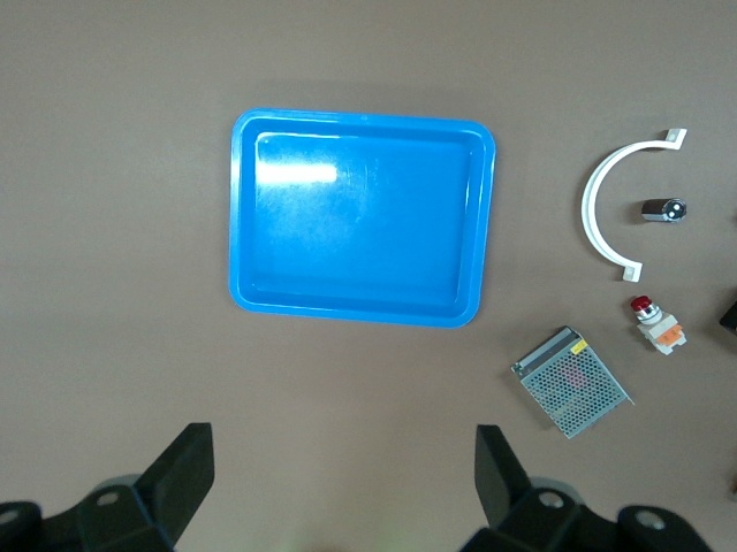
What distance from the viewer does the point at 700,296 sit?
0.60 m

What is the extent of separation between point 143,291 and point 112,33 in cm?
34.1

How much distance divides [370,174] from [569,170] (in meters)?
0.26

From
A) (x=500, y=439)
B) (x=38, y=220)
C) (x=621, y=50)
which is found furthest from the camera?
(x=38, y=220)

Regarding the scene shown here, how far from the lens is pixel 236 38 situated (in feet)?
1.87

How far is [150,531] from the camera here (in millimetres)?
86

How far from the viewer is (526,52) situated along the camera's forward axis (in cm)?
55.8

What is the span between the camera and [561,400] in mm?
594

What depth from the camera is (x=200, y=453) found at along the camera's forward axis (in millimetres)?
142

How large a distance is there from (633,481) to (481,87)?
0.60 metres

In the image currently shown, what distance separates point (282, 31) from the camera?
0.57m

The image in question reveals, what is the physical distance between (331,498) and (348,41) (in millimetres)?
644

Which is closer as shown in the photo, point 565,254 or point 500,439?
point 500,439

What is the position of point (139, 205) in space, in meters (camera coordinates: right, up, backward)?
(-0.319, 0.104, -0.610)

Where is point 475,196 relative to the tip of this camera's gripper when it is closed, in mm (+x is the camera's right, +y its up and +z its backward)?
(142, 171, -408)

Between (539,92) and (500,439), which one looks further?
(539,92)

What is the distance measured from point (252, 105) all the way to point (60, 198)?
30.0 centimetres

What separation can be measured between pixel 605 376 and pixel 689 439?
187 mm

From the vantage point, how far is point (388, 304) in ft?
2.01

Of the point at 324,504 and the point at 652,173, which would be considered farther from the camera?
the point at 324,504

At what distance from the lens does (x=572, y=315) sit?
2.005 feet

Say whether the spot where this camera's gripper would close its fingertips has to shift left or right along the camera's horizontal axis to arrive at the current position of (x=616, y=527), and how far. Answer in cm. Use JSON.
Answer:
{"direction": "right", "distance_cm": 6.6}

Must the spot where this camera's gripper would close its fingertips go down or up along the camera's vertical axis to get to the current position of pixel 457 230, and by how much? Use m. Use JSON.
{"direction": "up", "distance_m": 0.130}

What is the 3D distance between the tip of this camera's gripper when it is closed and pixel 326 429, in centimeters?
51.6

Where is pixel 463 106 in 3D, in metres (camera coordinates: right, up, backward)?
(0.117, 0.225, -0.572)

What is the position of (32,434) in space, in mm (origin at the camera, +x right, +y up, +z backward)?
(-517, -234, -674)

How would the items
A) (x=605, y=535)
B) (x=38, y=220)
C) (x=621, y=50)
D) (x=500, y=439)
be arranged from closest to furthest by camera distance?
(x=605, y=535) < (x=500, y=439) < (x=621, y=50) < (x=38, y=220)
